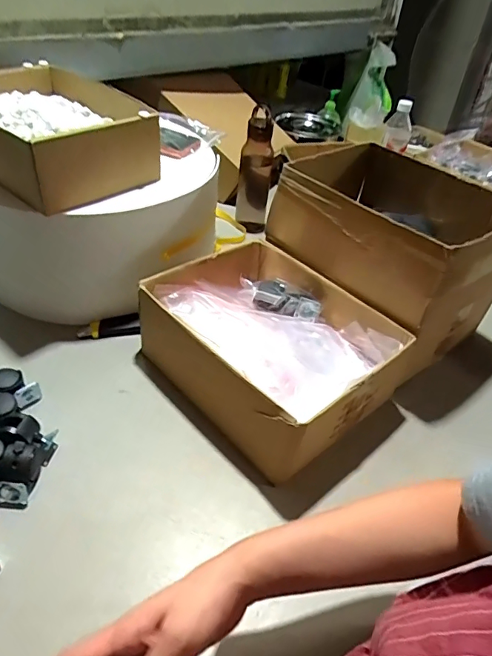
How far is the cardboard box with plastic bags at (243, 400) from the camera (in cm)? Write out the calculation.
Opposite edges: (170, 268), (339, 439)
Actual size ≈ 35.0 cm
Size in the image = √((339 - 170)² + (439 - 268)²) = 240 px
Focal length ≈ 470 px
Depth = focal length · actual size / size in the image = 470 · 35.0 / 240 = 68.5 cm
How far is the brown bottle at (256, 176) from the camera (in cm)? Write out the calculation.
Opposite edges: (264, 104), (247, 231)
Actual size ≈ 27.3 cm
Size in the image = √((264 - 247)² + (231 - 104)²) = 128 px
Depth = focal length · actual size / size in the image = 470 · 27.3 / 128 = 100.2 cm
